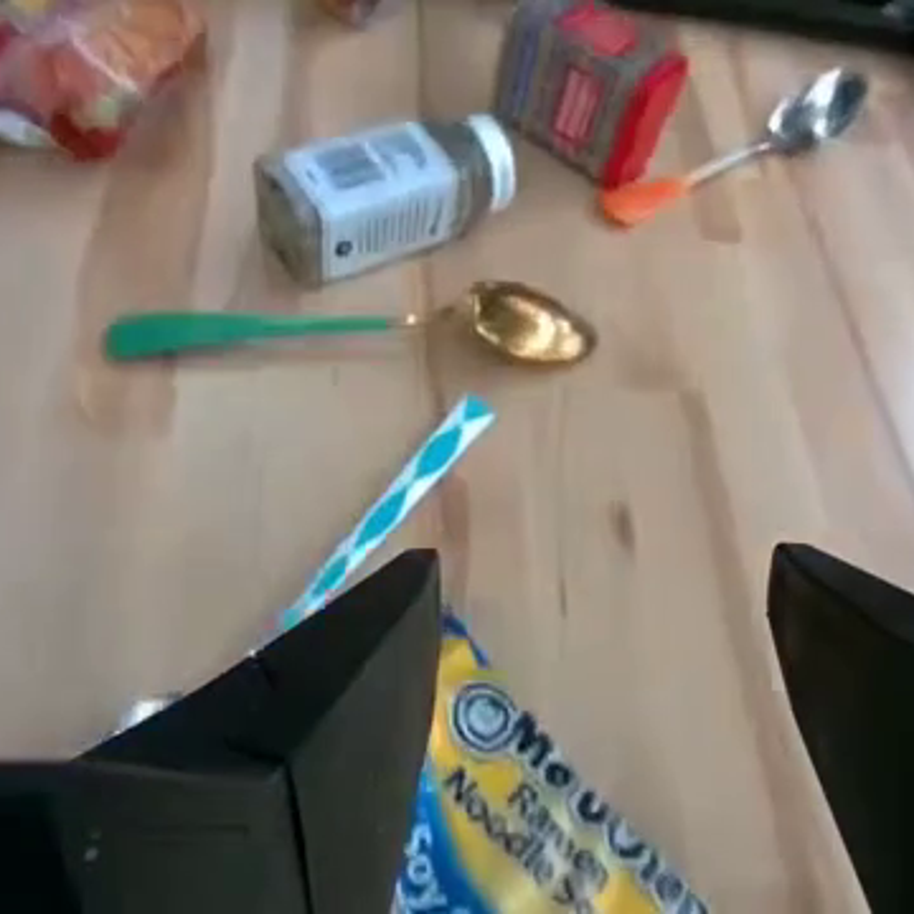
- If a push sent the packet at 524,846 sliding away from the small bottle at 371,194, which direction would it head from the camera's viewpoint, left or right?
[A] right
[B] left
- A
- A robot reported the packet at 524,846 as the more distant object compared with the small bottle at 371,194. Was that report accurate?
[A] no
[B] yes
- A
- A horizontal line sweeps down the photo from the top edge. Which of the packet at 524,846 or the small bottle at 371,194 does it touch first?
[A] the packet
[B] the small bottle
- B
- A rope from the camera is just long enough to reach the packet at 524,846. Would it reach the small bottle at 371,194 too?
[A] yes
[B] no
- B
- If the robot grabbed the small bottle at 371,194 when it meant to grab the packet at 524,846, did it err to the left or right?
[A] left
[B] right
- A
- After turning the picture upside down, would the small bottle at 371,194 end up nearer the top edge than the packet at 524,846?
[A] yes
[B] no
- B
